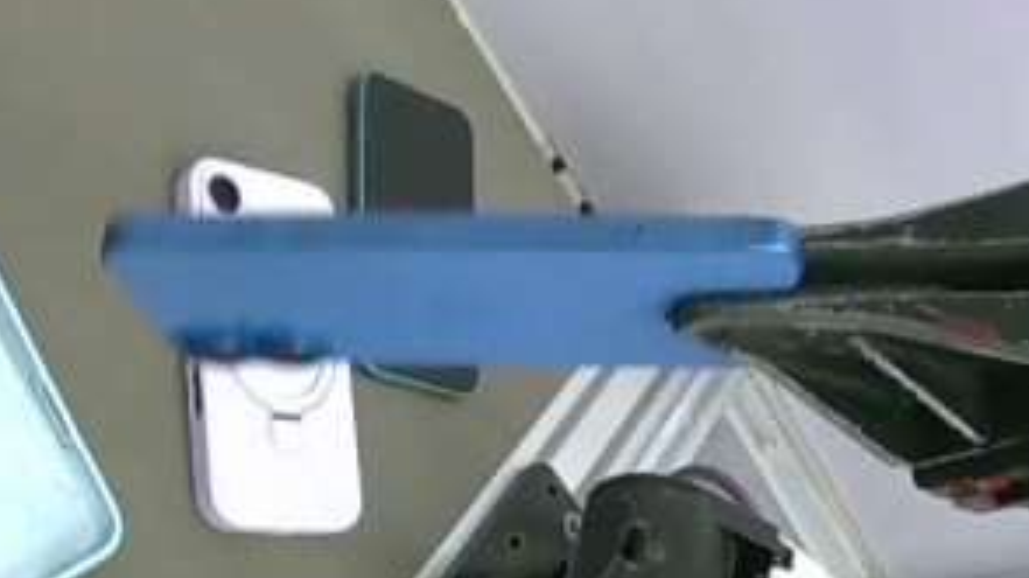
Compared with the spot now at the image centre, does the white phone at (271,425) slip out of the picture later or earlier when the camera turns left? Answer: Later.
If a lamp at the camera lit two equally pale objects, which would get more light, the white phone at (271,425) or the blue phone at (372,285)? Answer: The blue phone.
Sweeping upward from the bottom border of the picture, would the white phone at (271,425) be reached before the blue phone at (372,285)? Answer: Yes.
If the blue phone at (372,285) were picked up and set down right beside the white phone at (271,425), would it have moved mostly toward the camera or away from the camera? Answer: Away from the camera.
